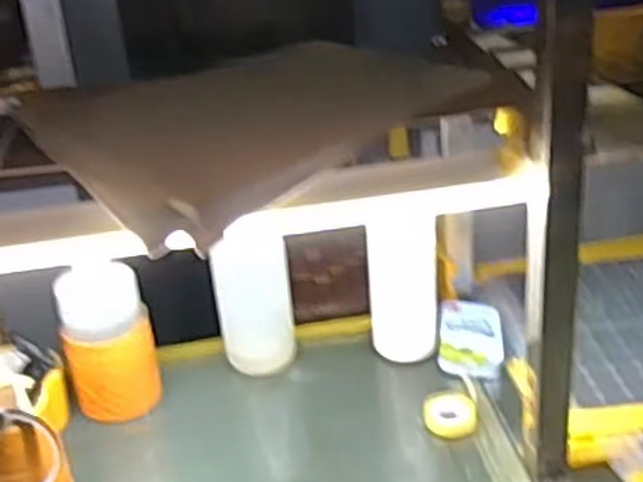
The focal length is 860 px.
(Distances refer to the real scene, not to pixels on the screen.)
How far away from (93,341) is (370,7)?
0.99 meters

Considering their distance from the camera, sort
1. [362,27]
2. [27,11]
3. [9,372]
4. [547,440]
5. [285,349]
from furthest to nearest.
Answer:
[362,27] > [27,11] > [285,349] > [9,372] > [547,440]

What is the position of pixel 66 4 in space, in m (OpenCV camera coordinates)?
(-0.433, -0.401, 1.470)

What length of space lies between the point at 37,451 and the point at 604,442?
47.2cm

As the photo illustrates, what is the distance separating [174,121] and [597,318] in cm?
50.5

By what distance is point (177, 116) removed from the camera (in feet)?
2.20

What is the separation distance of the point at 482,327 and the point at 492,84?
28.5cm

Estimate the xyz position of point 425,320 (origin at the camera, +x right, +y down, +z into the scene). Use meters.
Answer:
(0.105, 0.080, 0.869)

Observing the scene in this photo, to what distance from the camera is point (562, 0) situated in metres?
0.55

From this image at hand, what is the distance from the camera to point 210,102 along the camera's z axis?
68.5 cm

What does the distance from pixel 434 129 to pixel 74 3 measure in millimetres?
853

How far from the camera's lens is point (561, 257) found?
2.036 ft

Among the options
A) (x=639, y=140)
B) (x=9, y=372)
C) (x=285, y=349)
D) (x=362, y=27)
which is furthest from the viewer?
(x=362, y=27)

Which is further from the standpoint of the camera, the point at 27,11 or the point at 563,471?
the point at 27,11

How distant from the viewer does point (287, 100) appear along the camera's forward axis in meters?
0.70

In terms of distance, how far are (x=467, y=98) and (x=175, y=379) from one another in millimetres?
399

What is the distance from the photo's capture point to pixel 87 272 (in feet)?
2.58

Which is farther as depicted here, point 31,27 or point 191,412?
point 31,27

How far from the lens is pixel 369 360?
34.95 inches

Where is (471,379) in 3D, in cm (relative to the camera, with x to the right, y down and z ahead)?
(14.6, 13.5, 83.7)

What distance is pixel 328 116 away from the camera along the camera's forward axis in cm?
70.5

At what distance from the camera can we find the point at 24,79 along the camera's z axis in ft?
5.37

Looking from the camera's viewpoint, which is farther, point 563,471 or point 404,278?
point 404,278
